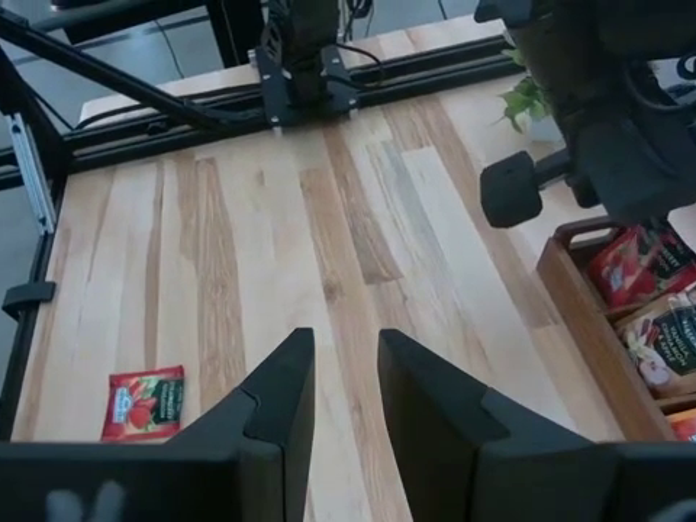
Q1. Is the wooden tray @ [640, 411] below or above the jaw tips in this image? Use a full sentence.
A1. In the image, the wooden tray @ [640, 411] is below the jaw tips.

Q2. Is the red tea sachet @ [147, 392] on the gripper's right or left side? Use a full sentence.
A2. From the hand's current position, the red tea sachet @ [147, 392] is to the left.

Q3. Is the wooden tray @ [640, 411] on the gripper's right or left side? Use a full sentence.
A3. From the hand's current position, the wooden tray @ [640, 411] is to the right.

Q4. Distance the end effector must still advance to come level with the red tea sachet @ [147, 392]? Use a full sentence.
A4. Along the tool axis, the red tea sachet @ [147, 392] sits beyond the tool tip by 275 mm.

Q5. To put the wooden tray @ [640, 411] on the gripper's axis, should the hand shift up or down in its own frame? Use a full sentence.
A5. In the gripper's own frame, pointing straight at the wooden tray @ [640, 411] requires the gripper to move down.

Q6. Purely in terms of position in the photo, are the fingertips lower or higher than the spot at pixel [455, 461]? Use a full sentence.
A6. The fingertips are higher in the photo.

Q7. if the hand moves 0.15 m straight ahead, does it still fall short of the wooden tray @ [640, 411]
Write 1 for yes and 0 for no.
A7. 1

